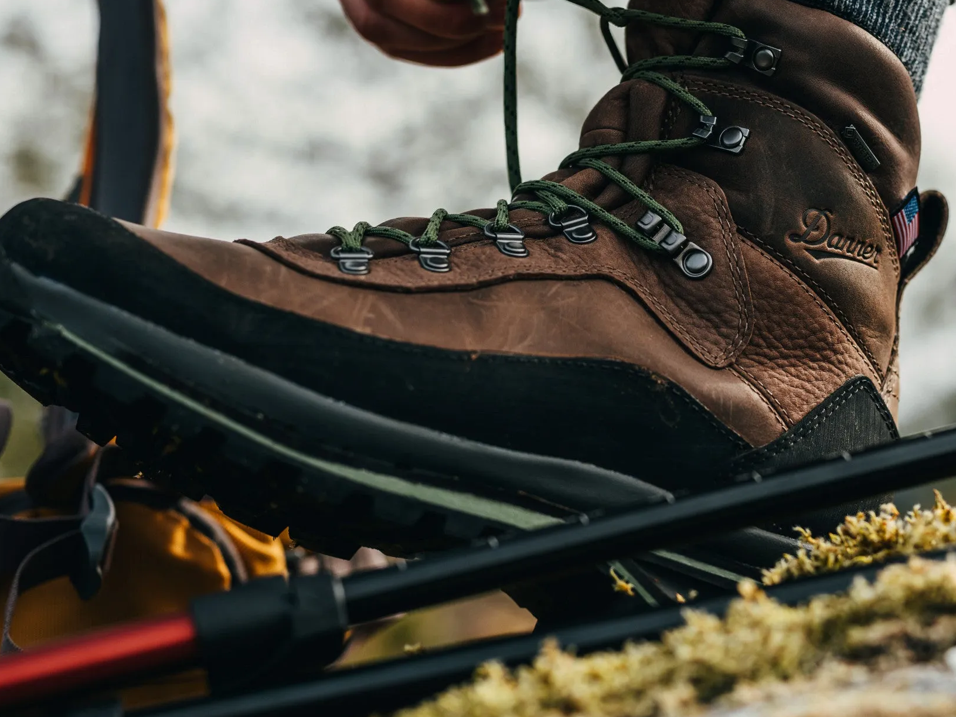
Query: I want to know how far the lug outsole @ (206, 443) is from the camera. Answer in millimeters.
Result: 504 mm
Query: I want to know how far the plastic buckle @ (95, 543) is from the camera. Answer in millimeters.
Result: 600 mm
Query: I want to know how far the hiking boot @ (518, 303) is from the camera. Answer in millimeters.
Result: 538 mm
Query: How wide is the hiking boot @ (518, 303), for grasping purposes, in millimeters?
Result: 99 mm
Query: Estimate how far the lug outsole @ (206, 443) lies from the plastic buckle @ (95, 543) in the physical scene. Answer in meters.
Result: 0.12 m
